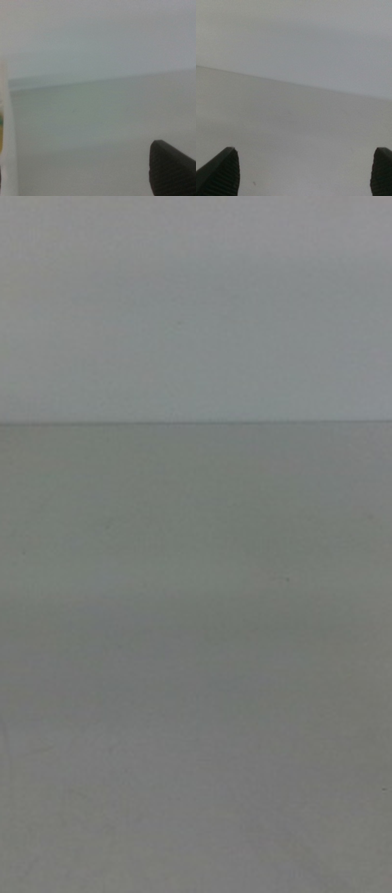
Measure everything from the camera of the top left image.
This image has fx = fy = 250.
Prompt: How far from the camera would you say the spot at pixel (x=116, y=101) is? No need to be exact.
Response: 62 centimeters

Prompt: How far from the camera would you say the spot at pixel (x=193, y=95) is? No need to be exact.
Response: 64 centimeters

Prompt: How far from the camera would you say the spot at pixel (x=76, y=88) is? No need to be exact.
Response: 64 centimeters

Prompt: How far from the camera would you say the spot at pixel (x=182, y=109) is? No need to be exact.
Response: 59 centimeters

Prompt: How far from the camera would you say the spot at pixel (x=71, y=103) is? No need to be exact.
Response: 61 centimeters

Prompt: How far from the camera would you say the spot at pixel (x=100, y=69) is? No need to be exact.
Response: 63 centimeters

